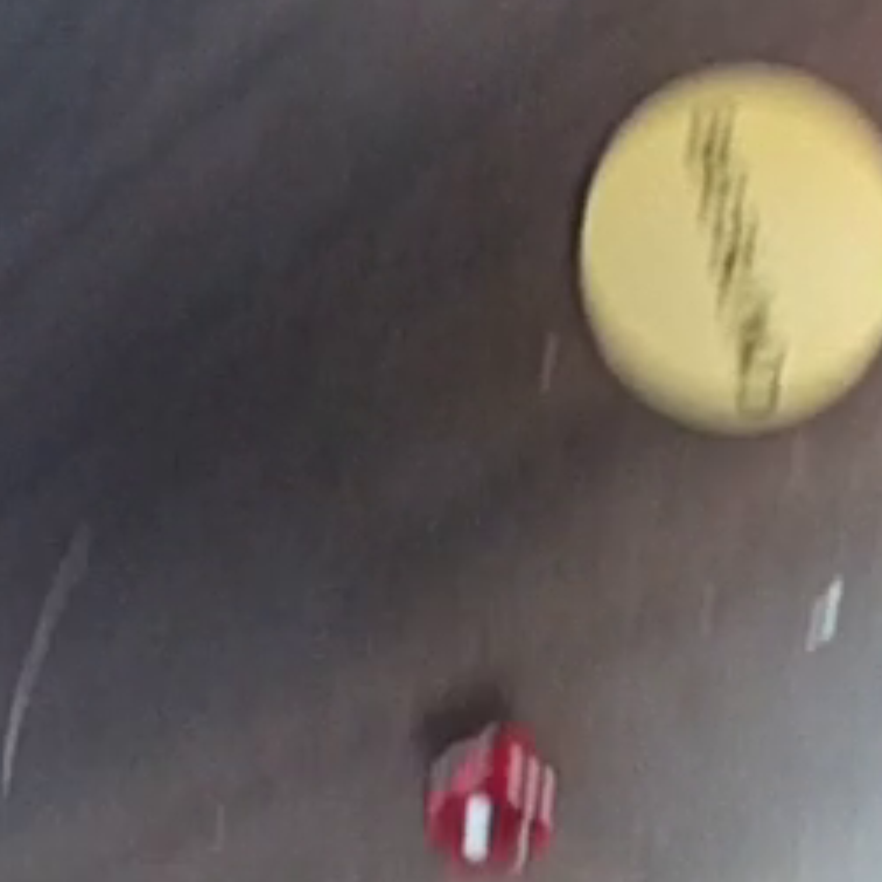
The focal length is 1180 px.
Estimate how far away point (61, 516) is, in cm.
19.6
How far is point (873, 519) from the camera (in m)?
0.170
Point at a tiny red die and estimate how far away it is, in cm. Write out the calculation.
Location: (491, 789)
Edge pixels: (428, 799), (554, 799)
Span in the image = 554 - 428 = 126 px
Actual span ≈ 2.0 cm
Depth = focal length × actual span / span in the image = 1180 × 2.0 / 126 = 18.7 cm
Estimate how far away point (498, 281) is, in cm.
17.9
